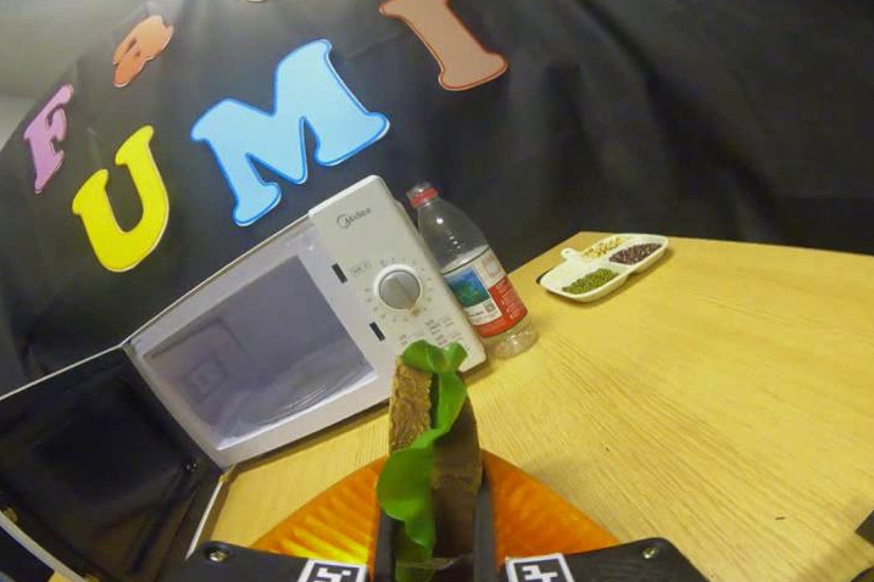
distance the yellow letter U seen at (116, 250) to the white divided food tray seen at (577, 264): 90 cm
